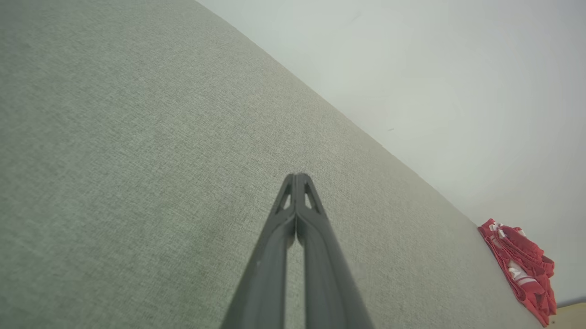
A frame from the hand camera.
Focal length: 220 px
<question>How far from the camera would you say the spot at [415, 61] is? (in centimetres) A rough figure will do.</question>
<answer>Approx. 54 cm</answer>
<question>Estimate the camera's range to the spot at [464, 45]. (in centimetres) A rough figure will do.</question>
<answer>Approx. 50 cm</answer>
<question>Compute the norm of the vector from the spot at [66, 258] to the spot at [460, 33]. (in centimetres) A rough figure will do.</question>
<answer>Approx. 73 cm</answer>
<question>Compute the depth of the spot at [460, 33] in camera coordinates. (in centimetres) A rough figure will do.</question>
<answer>Approx. 48 cm</answer>
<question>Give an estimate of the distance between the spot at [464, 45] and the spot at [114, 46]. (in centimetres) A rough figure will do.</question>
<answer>Approx. 67 cm</answer>
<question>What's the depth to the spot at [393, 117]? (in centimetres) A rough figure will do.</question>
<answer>Approx. 63 cm</answer>
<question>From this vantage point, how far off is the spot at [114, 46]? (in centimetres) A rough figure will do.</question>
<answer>Approx. 20 cm</answer>
